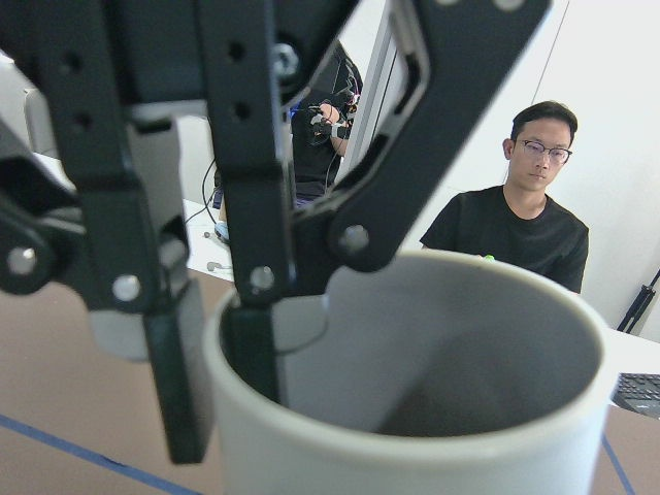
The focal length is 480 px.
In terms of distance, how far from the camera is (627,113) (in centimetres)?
226.4

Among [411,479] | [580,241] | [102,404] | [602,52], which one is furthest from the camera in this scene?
[602,52]

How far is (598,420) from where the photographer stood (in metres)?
0.084

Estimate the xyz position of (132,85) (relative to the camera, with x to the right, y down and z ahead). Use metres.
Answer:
(-0.033, -0.027, 0.080)

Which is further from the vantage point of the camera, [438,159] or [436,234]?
[436,234]

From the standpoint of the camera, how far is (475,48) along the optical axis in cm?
7.6

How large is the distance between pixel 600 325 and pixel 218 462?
39.3 cm

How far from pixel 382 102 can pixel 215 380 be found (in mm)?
585

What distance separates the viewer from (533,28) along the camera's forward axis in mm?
76

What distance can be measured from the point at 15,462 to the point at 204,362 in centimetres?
37.1

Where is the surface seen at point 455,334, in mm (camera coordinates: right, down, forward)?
(37, 26, 141)

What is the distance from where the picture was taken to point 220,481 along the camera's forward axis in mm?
401

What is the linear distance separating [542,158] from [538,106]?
0.175 m

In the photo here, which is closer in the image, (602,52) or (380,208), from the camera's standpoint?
(380,208)

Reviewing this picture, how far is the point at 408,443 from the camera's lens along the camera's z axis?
0.231ft

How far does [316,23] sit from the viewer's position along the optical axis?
0.081 meters

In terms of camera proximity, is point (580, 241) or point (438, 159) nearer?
point (438, 159)

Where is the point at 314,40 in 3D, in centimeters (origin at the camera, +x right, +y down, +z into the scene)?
(-0.3, -3.6, 8.3)

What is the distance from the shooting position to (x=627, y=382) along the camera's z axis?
990 mm

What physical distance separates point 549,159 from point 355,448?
1501mm

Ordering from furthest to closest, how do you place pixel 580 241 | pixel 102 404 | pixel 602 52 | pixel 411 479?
pixel 602 52 > pixel 580 241 > pixel 102 404 > pixel 411 479

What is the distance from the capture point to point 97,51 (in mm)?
75

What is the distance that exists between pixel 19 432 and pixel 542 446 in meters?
0.453
